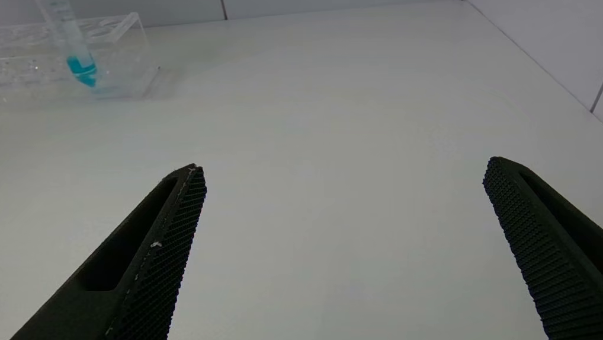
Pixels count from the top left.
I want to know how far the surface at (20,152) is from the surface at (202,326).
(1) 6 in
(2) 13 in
2
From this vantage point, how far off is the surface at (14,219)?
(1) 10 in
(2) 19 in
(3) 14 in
3
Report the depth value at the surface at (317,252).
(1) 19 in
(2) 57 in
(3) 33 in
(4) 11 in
4
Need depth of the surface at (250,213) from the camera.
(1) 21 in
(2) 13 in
2
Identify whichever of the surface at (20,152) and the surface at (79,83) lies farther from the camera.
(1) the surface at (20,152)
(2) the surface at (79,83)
2
